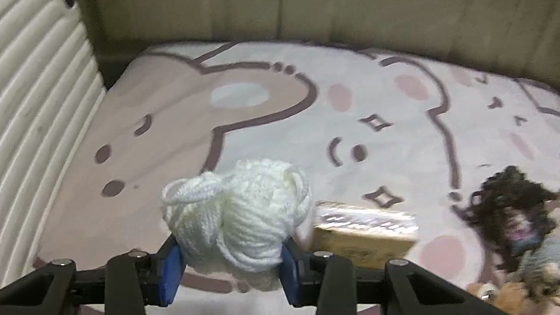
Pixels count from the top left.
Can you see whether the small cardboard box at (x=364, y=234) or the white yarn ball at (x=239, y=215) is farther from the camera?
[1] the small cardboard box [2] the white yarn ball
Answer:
[1]
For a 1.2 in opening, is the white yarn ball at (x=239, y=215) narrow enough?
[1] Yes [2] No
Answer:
[2]
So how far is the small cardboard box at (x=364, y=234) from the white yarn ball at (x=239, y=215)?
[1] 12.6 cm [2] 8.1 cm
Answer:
[1]
